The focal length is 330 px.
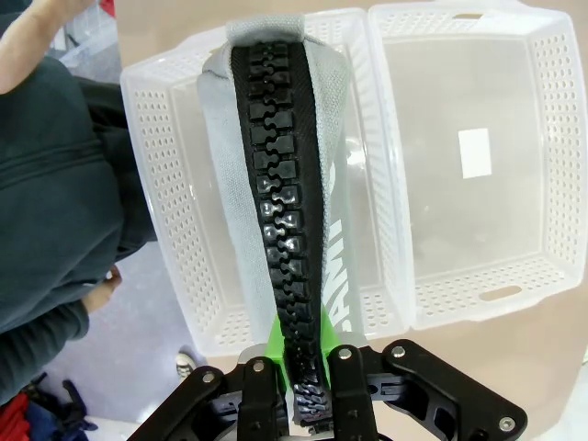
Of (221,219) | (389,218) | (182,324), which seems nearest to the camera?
(389,218)

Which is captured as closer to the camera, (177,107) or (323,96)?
(323,96)

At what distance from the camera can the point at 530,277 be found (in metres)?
0.304

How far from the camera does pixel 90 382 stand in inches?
67.49

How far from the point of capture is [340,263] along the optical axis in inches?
5.68

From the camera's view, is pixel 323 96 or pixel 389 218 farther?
pixel 389 218

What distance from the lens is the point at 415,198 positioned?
0.329m

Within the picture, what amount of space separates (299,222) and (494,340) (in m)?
0.412

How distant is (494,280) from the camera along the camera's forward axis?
0.317 m

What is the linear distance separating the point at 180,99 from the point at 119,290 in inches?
56.00

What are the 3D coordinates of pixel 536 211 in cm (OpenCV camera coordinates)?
(28.3, -1.5, 32.1)

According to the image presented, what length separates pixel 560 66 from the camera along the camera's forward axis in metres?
0.230

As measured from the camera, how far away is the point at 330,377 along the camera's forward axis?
9.7 centimetres

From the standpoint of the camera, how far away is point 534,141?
29.8cm

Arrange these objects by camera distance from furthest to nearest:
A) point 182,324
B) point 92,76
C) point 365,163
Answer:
point 182,324 > point 92,76 > point 365,163

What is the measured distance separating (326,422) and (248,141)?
0.127 m

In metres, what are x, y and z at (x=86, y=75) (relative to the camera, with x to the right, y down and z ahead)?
(-0.918, -0.656, 1.165)

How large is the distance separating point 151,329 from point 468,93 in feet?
5.363

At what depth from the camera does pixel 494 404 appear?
7.2cm

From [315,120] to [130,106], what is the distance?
225 millimetres

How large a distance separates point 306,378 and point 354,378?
35 mm

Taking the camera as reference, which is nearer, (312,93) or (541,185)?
(312,93)

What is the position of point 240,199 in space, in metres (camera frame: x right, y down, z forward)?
(-0.022, -0.010, 0.134)
